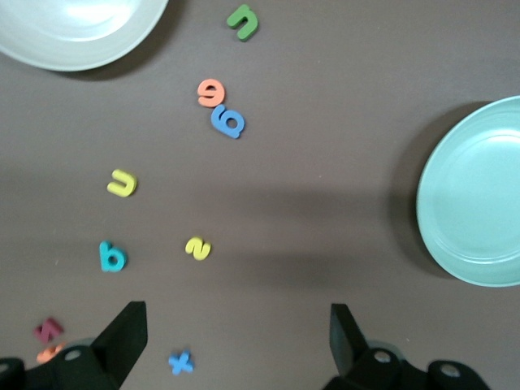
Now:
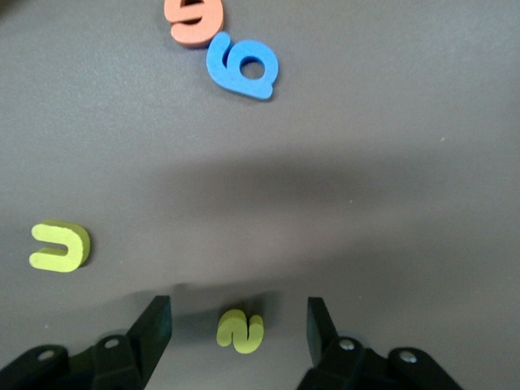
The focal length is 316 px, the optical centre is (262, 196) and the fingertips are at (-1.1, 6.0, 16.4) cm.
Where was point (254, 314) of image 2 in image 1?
[207, 241]
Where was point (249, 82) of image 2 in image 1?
[229, 129]
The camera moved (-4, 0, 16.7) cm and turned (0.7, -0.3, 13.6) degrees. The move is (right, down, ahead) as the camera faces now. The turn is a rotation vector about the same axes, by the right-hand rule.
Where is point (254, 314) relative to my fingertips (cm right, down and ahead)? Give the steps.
In image 1: (207, 241)
Lens distortion: small
Without the rotation = (207, 241) rotated by (-0.7, 0.3, -13.6) degrees = (221, 256)
Parallax in y = 256 - 314 = -58 px
Pixels from centre = 256 - 196 = 60 px
Depth = (focal length × move down - pixels from centre × move ahead) / parallax = (316 × 0 - 60 × 16.7) / (-58) = (0 - 1002) / (-58) = -1002 / (-58) = 17.3 cm
Right of the camera = (x - centre x) × depth / focal length = (254 - 262) × 17.3 / 316 = -0.4 cm
Down from the camera = (y - centre y) × depth / focal length = (314 - 196) × 17.3 / 316 = 6.5 cm
From the fingertips = (right, down, depth) - fingertips = (-0.4, 6.5, 17.3) - (-1.1, 6.0, 16.4) = (0.7, 0.5, 0.9) cm
Between the fingers? maybe
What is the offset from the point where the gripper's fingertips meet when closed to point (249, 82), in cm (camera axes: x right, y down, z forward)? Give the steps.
In image 1: (229, 129)
Lens distortion: small
Without the rotation = (229, 129) rotated by (-0.7, 0.3, -13.6) degrees = (216, 142)
Parallax in y = 142 - 82 = 60 px
Pixels from centre = 142 - 196 = -54 px
Depth = (focal length × move down - pixels from centre × move ahead) / parallax = (316 × 0 - (-54) × 16.7) / 60 = (0 - (-901.8)) / 60 = 901.8 / 60 = 15.0 cm
Right of the camera = (x - centre x) × depth / focal length = (249 - 262) × 15.0 / 316 = -0.6 cm
Down from the camera = (y - centre y) × depth / focal length = (82 - 196) × 15.0 / 316 = -5.4 cm
From the fingertips = (right, down, depth) - fingertips = (-0.6, -5.4, 15.0) - (-1.1, 6.0, 16.4) = (0.5, -11.4, -1.4) cm
Between the fingers? no
